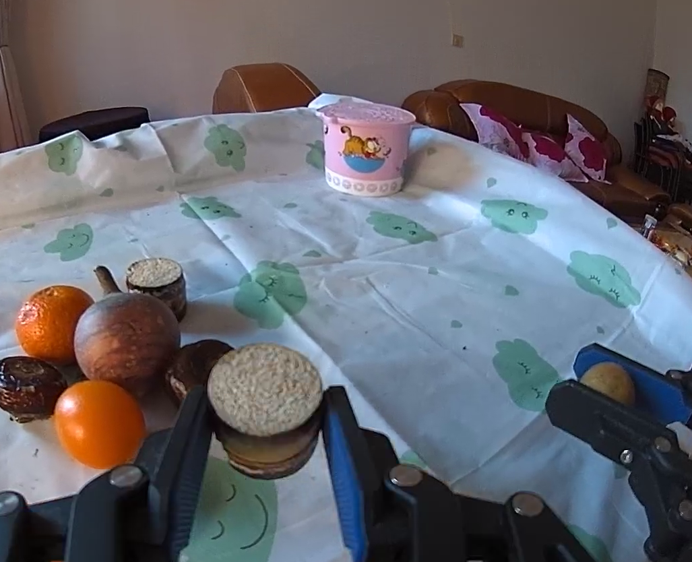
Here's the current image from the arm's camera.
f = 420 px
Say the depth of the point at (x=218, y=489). 13.6 centimetres
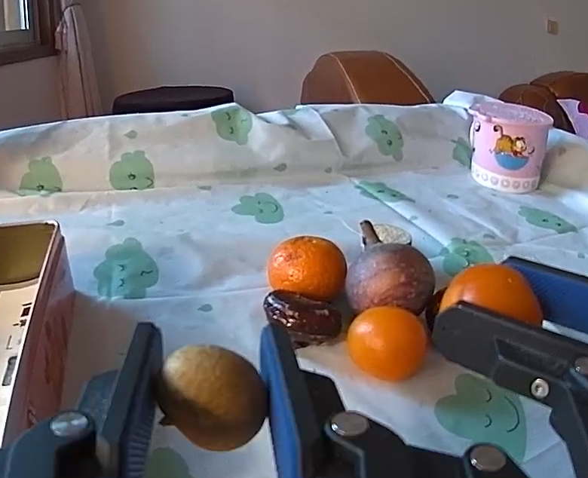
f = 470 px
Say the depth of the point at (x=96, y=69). 234.1 centimetres
